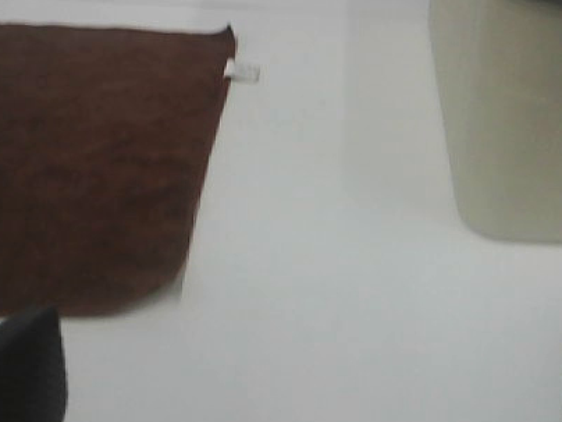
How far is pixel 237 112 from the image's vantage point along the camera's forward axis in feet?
2.002

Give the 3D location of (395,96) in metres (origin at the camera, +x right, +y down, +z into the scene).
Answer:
(0.105, -0.104, 0.626)

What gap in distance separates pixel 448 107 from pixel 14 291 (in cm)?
35.2

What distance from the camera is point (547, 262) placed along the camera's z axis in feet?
1.619

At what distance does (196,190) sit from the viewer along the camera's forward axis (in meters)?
0.541

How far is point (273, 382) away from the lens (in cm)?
43.3

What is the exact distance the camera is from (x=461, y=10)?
0.497m

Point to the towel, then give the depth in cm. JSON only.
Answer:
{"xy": [38, 162], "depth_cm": 56.1}

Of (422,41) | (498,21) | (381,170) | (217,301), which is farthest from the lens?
(422,41)

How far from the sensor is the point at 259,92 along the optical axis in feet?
2.062

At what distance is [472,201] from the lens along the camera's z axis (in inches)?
19.63

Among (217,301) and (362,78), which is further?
(362,78)

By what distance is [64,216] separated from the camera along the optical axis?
521 mm

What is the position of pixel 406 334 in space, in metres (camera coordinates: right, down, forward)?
(0.082, 0.080, 0.454)

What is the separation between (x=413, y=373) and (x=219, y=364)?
4.77 inches

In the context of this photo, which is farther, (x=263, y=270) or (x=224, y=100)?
(x=224, y=100)

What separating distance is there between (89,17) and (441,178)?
1.305 feet

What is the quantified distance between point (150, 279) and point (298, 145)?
6.87 inches
